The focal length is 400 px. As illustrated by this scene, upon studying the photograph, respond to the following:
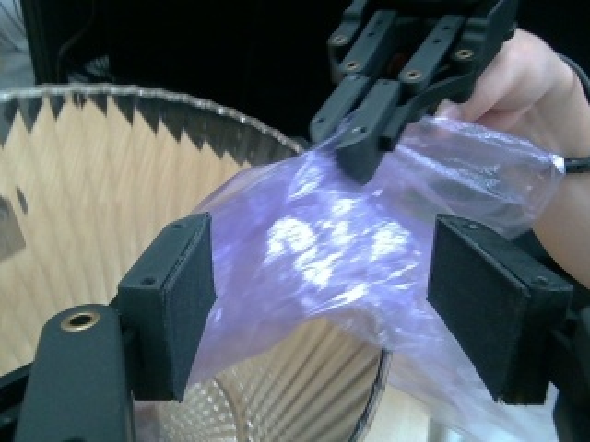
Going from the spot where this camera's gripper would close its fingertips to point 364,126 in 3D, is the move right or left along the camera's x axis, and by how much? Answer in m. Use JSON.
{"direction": "right", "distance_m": 0.019}

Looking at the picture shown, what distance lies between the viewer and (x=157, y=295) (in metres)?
0.066

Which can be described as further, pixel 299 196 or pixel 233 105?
pixel 233 105

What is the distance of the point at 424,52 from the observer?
0.177 meters

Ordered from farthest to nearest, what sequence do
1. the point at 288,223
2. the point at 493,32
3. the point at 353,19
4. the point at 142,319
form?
the point at 353,19 → the point at 493,32 → the point at 288,223 → the point at 142,319

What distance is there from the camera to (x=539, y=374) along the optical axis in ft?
0.236

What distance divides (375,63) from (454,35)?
36 mm

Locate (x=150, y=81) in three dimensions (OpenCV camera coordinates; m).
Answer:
(-0.531, -0.511, 1.453)

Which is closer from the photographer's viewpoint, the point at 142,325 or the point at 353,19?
the point at 142,325

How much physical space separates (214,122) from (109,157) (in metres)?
0.062

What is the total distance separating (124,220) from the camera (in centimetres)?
23.9

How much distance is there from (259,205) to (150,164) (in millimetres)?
104

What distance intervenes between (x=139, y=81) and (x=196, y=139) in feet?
4.716

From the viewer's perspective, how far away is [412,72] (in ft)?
0.561

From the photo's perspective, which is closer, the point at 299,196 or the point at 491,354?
the point at 491,354

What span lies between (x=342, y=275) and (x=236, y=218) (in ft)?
0.148

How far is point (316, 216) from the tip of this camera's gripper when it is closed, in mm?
42

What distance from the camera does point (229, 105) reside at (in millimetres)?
1371

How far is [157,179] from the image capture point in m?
0.232

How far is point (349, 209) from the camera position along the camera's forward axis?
157 millimetres

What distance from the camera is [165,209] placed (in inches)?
9.45

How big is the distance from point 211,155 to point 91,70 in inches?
63.35

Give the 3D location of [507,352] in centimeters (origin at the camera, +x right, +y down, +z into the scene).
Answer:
(3.8, 2.4, 7.2)

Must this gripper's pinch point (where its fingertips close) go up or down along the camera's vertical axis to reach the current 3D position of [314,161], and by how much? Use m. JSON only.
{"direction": "up", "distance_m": 0.031}

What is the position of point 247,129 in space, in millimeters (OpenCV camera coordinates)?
(-25, -49, 213)

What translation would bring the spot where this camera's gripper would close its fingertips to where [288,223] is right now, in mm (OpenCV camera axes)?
(-10, -6, 40)

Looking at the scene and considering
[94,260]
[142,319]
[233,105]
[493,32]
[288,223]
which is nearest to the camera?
[142,319]
